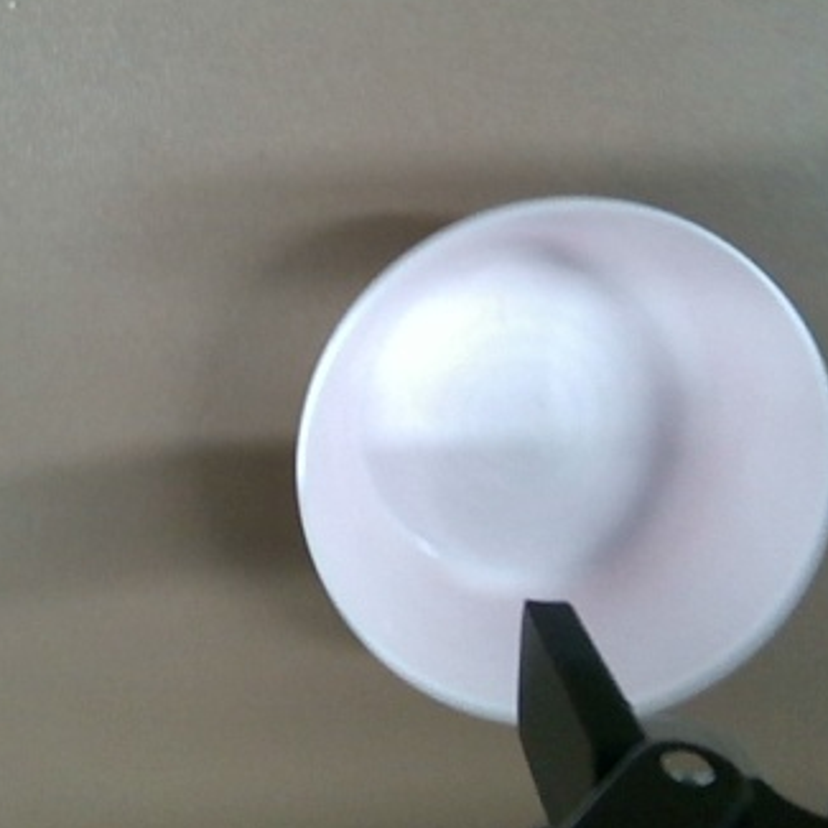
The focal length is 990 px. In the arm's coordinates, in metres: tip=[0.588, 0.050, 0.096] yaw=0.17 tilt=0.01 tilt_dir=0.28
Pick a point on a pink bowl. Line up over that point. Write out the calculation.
Pink bowl: at (571, 454)
Spot straight below the gripper: (251, 488)
Offset right in the picture ≈ 0.084 m
Offset up in the picture ≈ 0.008 m
Picture right, in the arm's axes = (cos(yaw), sin(yaw)) = (cos(0.17), sin(0.17)) = (0.986, 0.169)
Picture up, in the arm's axes = (-sin(yaw), cos(yaw)) = (-0.169, 0.986)
Move = offset right × picture right + offset up × picture up = 0.084 × (0.986, 0.169) + 0.008 × (-0.169, 0.986) = (0.081, 0.022) m
Goal = tip + move = (0.588, 0.050) + (0.081, 0.022) = (0.669, 0.072) m
Length of the move = √(0.081² + 0.022²) = 0.084 m
Lined up before the move (within 0.02 m)? 0.084 ≥ 0.02, so no
